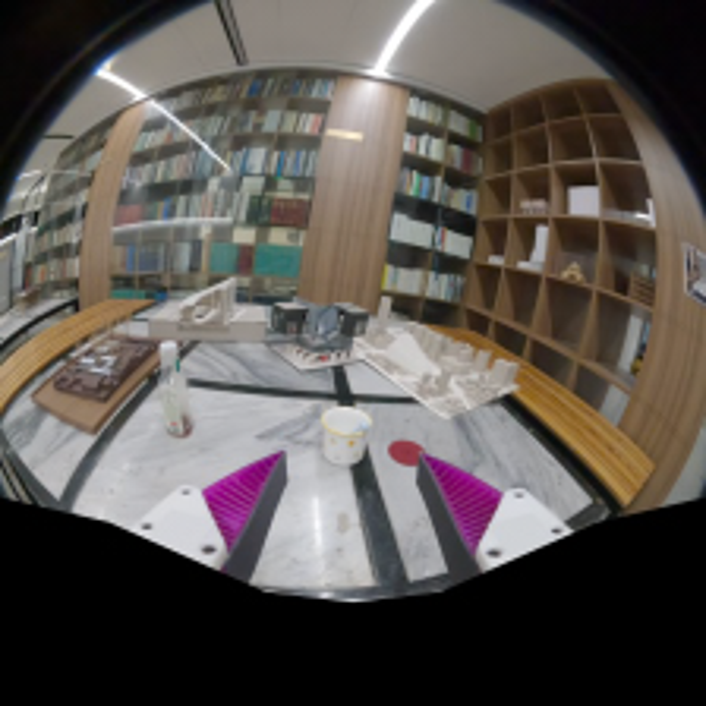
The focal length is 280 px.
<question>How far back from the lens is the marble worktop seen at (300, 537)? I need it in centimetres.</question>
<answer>Close to 34.9cm.</answer>
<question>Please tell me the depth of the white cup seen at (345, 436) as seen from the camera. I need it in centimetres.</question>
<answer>Depth: 49.2cm.</answer>
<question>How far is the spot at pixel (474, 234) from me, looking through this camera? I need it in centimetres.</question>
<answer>283.6cm.</answer>
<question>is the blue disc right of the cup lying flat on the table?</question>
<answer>It's lying flat, but the disc is red, not blue.</answer>
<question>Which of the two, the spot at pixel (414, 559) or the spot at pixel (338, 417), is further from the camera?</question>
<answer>Looks like the spot at pixel (338, 417).</answer>
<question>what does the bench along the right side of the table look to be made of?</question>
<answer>It looks like it's made of wood.</answer>
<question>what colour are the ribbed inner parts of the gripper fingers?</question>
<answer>Magenta purple</answer>
